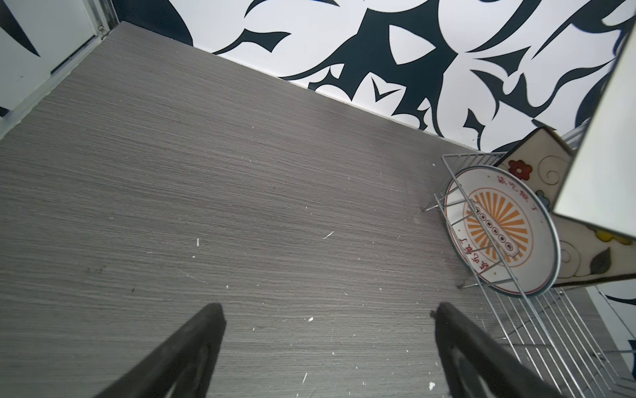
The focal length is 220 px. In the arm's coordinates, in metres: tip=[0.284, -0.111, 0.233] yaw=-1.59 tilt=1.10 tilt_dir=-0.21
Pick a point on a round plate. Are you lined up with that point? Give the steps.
Round plate: pixel (511, 210)
Spot straight below the gripper: (258, 342)
Error right in the picture ≈ 0.329 m
Error up in the picture ≈ 0.152 m
Picture right, in the arm's axes = (cos(yaw), sin(yaw)) = (cos(-1.59), sin(-1.59)) = (-0.019, -1.000)
Picture up, in the arm's axes = (-sin(yaw), cos(yaw)) = (1.000, -0.019)
Move = error right * picture right + error up * picture up = 0.329 * (-0.019, -1.000) + 0.152 * (1.000, -0.019) = (0.146, -0.332) m
Goal = tip + move = (0.284, -0.111) + (0.146, -0.332) = (0.430, -0.443) m
Length of the move = sqrt(0.146^2 + (-0.332)^2) = 0.363 m
Lined up (within 0.02 m)? 0.363 >= 0.02, so no
